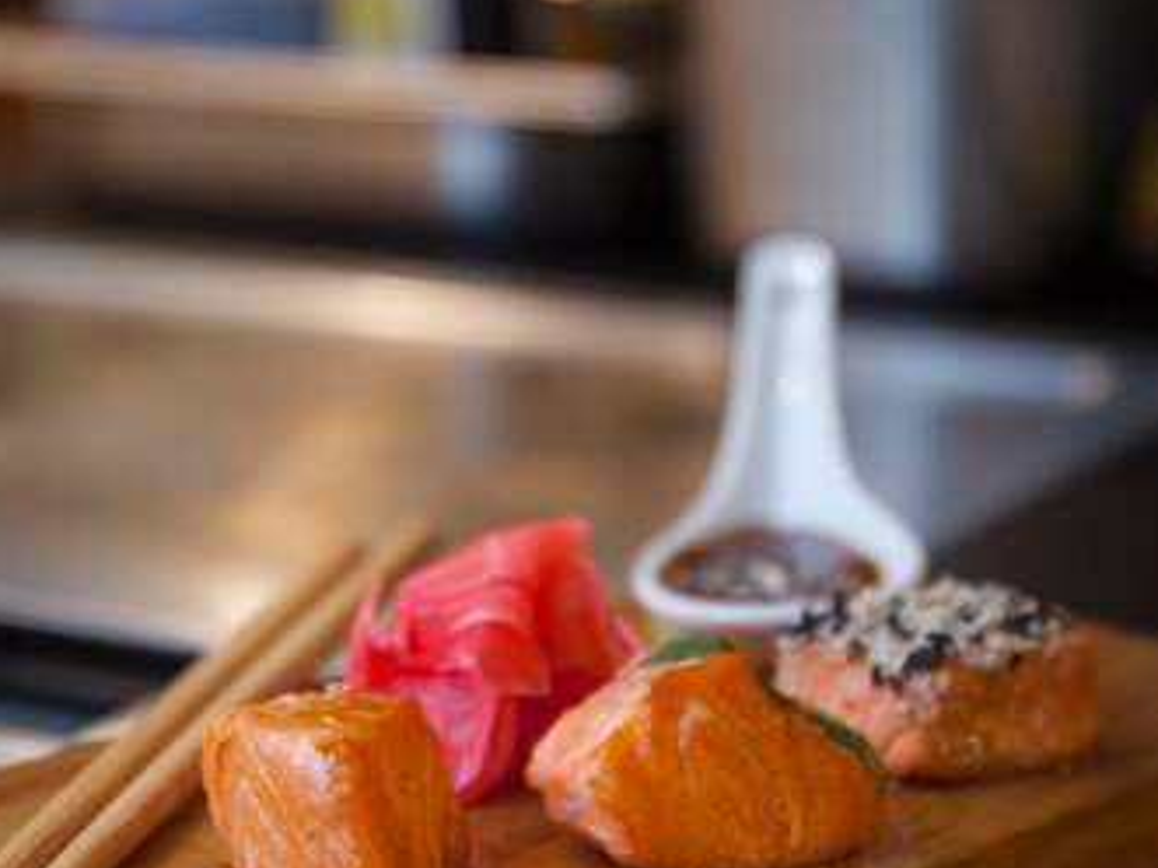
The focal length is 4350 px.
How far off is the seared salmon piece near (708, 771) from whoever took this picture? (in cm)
70.1cm
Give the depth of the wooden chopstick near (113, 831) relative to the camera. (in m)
0.705m
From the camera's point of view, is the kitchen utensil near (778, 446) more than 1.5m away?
no
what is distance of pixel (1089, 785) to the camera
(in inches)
28.9in
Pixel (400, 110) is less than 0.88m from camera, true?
no
